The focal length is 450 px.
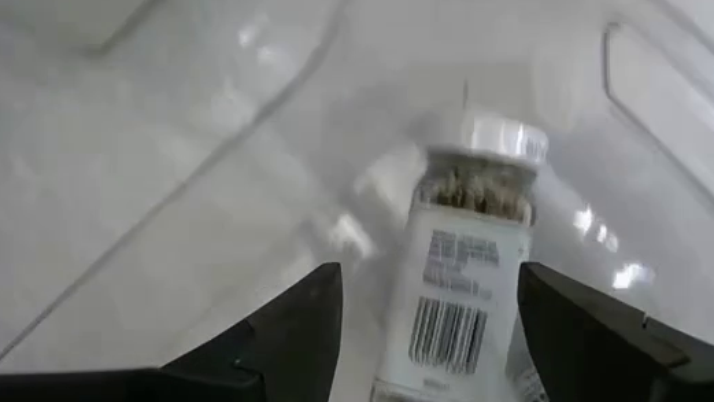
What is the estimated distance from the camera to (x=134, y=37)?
9.39 inches

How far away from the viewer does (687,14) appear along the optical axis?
18.7 cm

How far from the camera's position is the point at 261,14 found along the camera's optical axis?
0.733ft

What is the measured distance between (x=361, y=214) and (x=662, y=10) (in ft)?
0.547

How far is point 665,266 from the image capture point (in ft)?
0.606

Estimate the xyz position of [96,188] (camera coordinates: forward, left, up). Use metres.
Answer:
(0.240, 0.134, 0.006)

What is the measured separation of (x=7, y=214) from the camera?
0.252m

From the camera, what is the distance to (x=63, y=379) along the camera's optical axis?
0.037 metres

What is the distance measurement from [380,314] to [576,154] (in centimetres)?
11.8

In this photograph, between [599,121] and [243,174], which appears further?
[243,174]

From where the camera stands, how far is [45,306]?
0.245 meters

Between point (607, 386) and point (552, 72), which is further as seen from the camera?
point (552, 72)

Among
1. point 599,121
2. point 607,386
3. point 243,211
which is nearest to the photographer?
point 607,386

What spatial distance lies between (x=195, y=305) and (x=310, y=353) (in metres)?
0.169

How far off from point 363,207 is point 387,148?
30mm

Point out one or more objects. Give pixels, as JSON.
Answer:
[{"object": "white-capped spice jar", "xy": [462, 286]}]

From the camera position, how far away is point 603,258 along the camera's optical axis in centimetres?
19.0

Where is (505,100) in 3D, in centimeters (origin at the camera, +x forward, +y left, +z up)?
(20.3, -7.0, 4.7)
